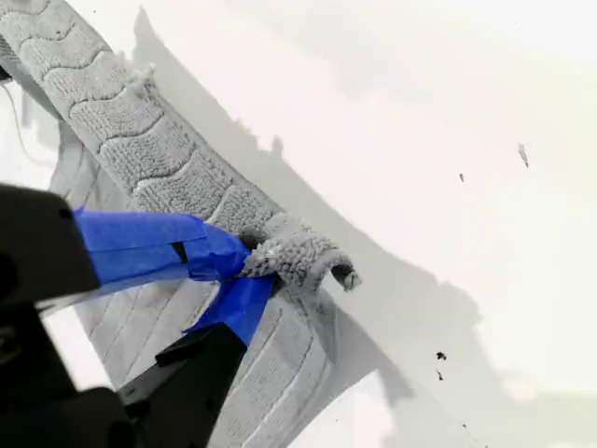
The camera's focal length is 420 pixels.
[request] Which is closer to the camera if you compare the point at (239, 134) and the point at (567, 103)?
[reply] The point at (567, 103)
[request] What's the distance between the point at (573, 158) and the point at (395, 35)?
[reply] 9.0 centimetres
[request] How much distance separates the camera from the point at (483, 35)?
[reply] 16.7 centimetres
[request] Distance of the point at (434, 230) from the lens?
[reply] 18.2 centimetres
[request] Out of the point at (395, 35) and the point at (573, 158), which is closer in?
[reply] The point at (573, 158)
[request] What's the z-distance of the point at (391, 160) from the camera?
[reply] 19.1 centimetres
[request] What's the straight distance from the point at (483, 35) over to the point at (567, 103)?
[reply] 4.2 centimetres
